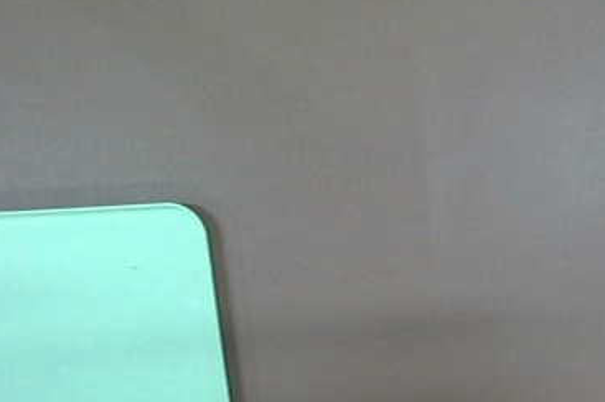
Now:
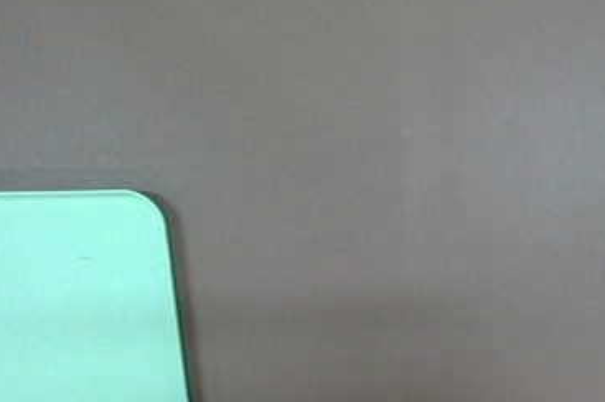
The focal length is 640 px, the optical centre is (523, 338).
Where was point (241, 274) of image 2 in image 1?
[277, 279]
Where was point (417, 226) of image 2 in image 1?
[443, 229]
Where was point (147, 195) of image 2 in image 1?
[189, 207]
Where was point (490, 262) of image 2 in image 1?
[513, 262]
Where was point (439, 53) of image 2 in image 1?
[459, 62]
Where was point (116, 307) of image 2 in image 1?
[161, 314]
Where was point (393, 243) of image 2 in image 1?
[419, 245]
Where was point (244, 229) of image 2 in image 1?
[279, 237]
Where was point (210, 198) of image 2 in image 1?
[246, 208]
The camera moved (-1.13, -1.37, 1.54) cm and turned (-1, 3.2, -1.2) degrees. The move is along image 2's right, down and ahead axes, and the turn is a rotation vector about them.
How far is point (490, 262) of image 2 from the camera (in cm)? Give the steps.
Same point in image 1: (513, 262)
Lens distortion: small
With the camera's turn undone = (513, 262) rotated by (1, -3.2, 1.2) degrees = (479, 250)
Shift in y = 250 - 262 = -12 px
Pixels from centre = 250 - 338 = -88 px
Depth = (focal length * move down - pixels from centre * move ahead) / shift = (640 * (-1.37) - (-88) * 1.54) / (-12) = (-876.8 - (-135.52)) / (-12) = -741.28 / (-12) = 61.8 cm
